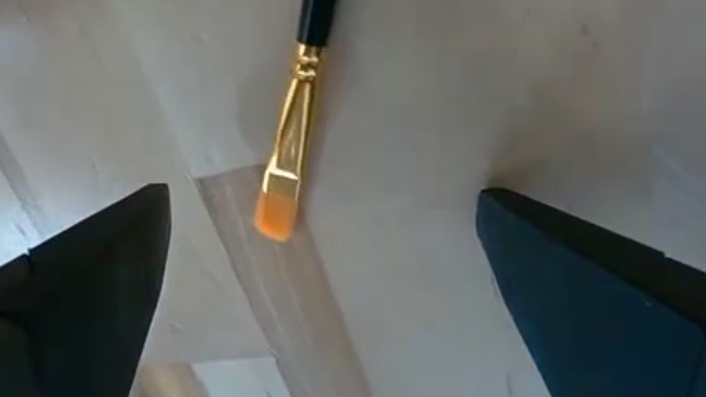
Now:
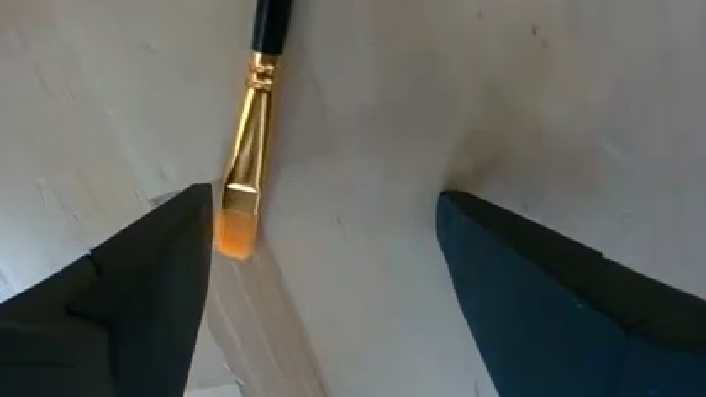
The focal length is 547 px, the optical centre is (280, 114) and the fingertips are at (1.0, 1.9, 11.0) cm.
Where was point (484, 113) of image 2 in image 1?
[527, 112]
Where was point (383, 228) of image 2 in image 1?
[425, 215]
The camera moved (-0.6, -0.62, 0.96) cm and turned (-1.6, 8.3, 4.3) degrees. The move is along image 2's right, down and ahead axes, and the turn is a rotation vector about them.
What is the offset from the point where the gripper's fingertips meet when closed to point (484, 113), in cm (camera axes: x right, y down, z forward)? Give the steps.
Match in image 1: (527, 112)
Lens distortion: small
Without the rotation = (527, 112) rotated by (1.6, -8.3, -4.3) degrees = (436, 83)
Disparity in x = 436 - 484 = -48 px
Pixels from centre = 436 - 280 = 156 px
Depth = (focal length * move right - pixels from centre * move ahead) / disparity = (547 * (-0.6) - 156 * 0.96) / (-48) = (-328.2 - 149.76) / (-48) = -477.96 / (-48) = 10.0 cm
Right of the camera = (x - centre x) * depth / focal length = (484 - 280) * 10.0 / 547 = 3.7 cm
Down from the camera = (y - centre y) * depth / focal length = (113 - 114) * 10.0 / 547 = 0.0 cm
From the fingertips = (right, down, depth) - fingertips = (3.7, 0.0, 10.0) - (1.0, 1.9, 11.0) = (2.7, -1.9, -1.0) cm
If I closed now, would that point be between the fingertips? no
